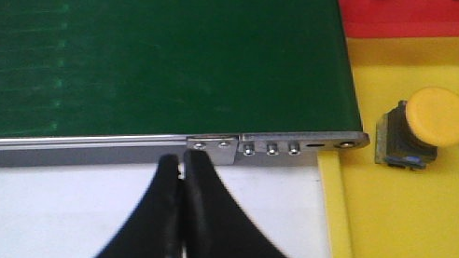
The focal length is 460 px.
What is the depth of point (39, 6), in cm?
33.1
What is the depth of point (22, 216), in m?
0.336
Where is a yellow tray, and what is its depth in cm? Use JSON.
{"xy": [406, 227], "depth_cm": 32.2}
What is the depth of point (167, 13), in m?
0.326
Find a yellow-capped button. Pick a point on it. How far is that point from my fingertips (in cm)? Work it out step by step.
Where the fingertips would meet: pixel (192, 189), depth ≈ 11.7 cm
Yellow-capped button: pixel (439, 118), depth ≈ 27.7 cm
Ahead = object depth - fingertip depth = 27.7 - 11.7 = 16.0 cm
Right of the fingertips ≈ 15.2 cm
Down from the fingertips ≈ 0.1 cm
Distance = √(ahead² + right² + down²) = √(16.0² + 15.2² + 0.1²) = 22.1 cm
